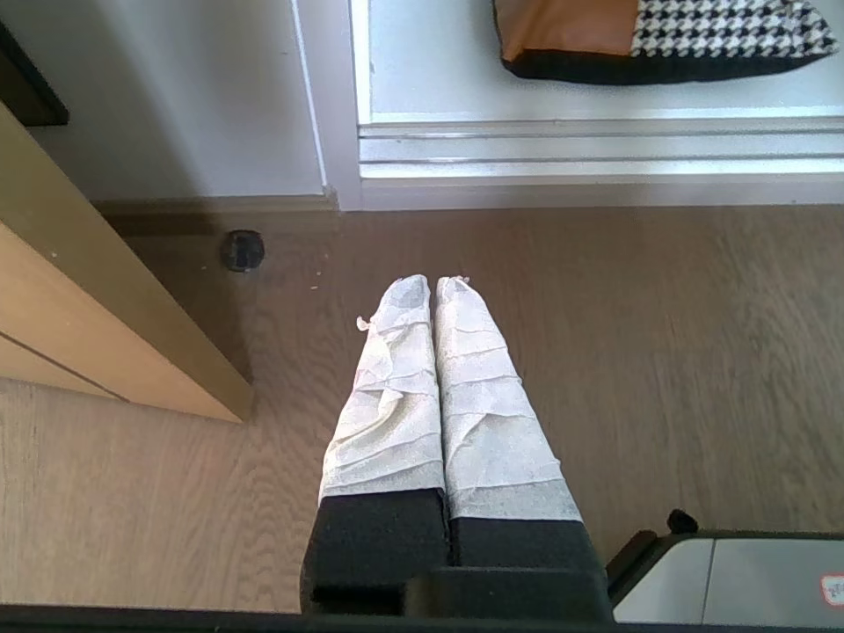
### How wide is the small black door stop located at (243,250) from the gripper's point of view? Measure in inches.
Probably around 2.5 in.

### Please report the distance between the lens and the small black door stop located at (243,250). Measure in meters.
Around 0.808 m.

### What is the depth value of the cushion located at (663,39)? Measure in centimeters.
It's 72.2 cm away.

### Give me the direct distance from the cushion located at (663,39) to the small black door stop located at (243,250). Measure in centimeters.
It's about 61.7 cm.

